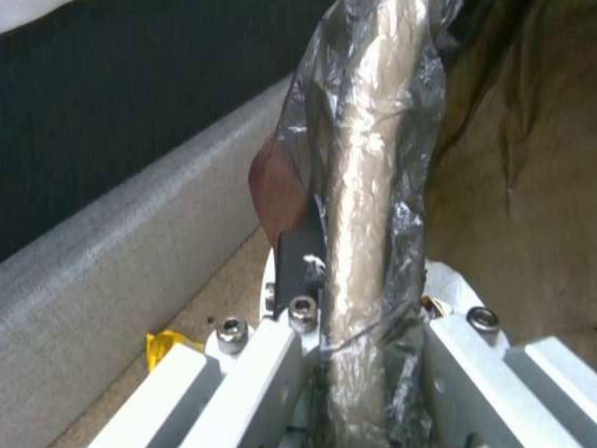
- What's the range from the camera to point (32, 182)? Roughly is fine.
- 10 inches
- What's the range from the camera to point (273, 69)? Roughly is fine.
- 15 inches
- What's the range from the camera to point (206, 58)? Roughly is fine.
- 12 inches
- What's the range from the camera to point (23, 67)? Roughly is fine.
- 8 inches
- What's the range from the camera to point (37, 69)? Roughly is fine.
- 9 inches
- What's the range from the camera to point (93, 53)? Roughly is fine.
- 9 inches
